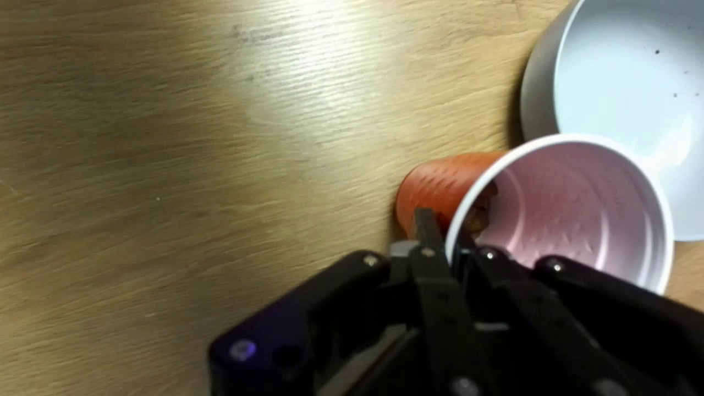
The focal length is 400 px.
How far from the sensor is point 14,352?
9.79 inches

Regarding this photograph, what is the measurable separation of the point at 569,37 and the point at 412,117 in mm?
127

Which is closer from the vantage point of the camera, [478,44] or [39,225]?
[39,225]

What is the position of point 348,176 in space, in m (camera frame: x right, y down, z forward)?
(-0.005, -0.016, 0.277)

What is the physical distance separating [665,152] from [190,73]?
1.135ft

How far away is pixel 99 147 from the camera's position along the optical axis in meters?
0.253

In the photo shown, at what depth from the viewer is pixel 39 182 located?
0.249 metres

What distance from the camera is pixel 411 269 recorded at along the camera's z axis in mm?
117

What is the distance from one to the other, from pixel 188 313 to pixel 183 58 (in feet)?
0.542

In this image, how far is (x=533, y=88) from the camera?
0.258m

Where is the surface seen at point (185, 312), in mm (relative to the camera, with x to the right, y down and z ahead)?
(-111, 74, 263)

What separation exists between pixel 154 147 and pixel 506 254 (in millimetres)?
225

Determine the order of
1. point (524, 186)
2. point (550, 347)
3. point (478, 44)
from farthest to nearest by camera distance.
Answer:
1. point (478, 44)
2. point (524, 186)
3. point (550, 347)

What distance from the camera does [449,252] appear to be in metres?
0.142

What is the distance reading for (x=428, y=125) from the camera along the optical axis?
28.5cm

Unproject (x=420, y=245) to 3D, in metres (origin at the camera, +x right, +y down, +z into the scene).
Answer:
(0.022, 0.015, 0.134)

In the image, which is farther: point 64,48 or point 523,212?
point 64,48

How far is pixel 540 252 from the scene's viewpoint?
0.663ft

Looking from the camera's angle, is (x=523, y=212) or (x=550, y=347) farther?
(x=523, y=212)

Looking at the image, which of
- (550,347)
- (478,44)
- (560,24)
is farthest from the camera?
(478,44)

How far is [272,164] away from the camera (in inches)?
10.61

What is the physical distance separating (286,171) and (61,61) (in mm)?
152

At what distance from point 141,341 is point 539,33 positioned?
1.143ft
